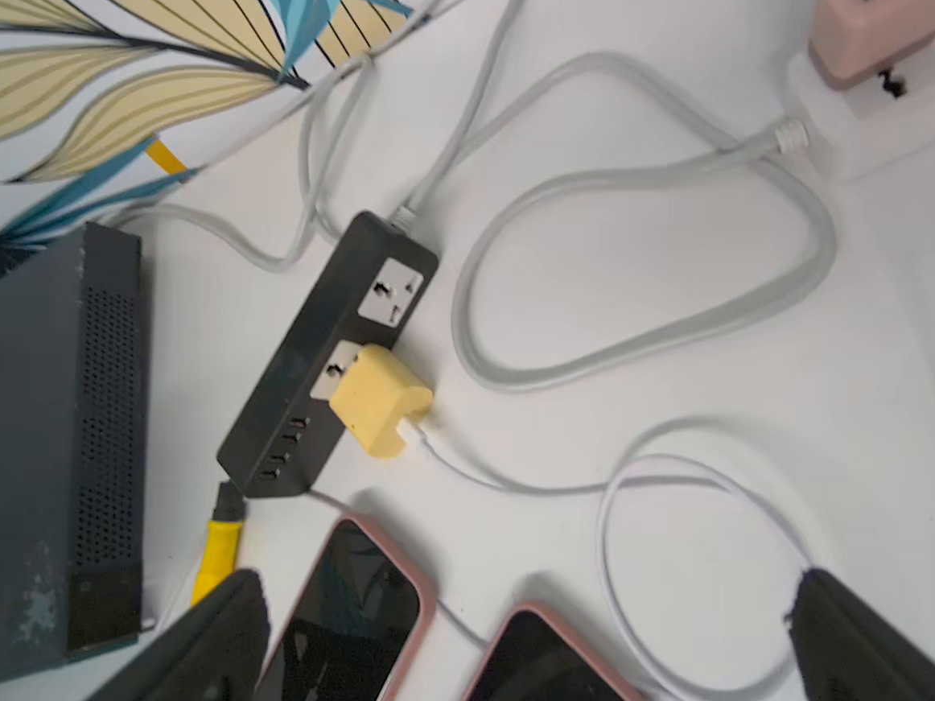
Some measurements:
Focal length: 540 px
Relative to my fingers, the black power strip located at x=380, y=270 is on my left.
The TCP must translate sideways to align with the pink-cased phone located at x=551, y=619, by 1 cm to the right.
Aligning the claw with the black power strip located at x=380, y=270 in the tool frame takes 8 cm to the left and 4 cm down.
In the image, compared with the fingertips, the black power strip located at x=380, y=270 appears higher.
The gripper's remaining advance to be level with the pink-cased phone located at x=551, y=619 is 9 cm.
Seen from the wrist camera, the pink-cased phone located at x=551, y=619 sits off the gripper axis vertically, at 14 cm down.
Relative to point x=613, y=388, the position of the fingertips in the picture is lower.
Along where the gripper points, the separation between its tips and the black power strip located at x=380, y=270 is 21 cm.
